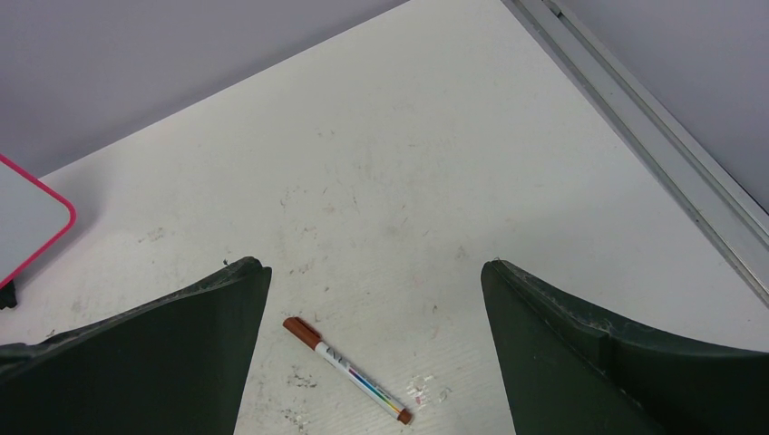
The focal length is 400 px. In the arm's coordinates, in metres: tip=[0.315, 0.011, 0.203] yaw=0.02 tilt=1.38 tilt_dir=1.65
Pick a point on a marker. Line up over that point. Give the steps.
Marker: at (295, 323)
Going straight down, the gripper lands at: (450, 353)
Error right in the image ~ -0.140 m
Error up in the image ~ 0.033 m
Image right, in the arm's axes = (cos(yaw), sin(yaw)) = (cos(0.02), sin(0.02)) = (1.000, 0.020)
Image up, in the arm's axes = (-sin(yaw), cos(yaw)) = (-0.020, 1.000)
Move = error right * image right + error up * image up = -0.140 * (1.000, 0.020) + 0.033 * (-0.020, 1.000) = (-0.141, 0.030) m
New position = tip + move = (0.315, 0.011) + (-0.141, 0.030) = (0.174, 0.041) m
Length of the move = sqrt((-0.141)**2 + 0.030**2) = 0.144 m
Lined up before the move (within 0.02 m)? 0.144 >= 0.02, so no
